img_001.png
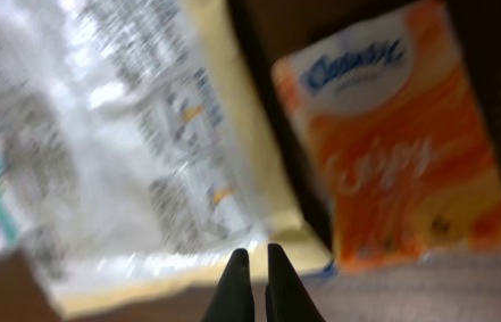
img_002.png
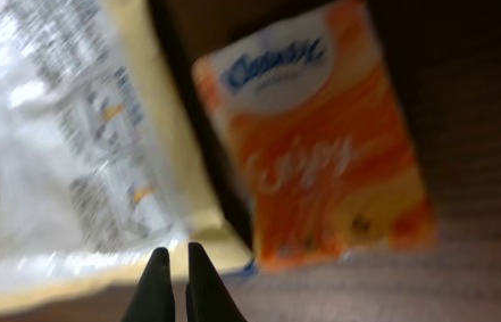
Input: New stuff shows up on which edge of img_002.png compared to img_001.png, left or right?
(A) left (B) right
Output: B
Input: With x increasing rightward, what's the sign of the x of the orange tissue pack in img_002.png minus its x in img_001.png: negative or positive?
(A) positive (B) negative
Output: B
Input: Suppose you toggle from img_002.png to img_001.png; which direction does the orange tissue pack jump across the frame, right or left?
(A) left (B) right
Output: B
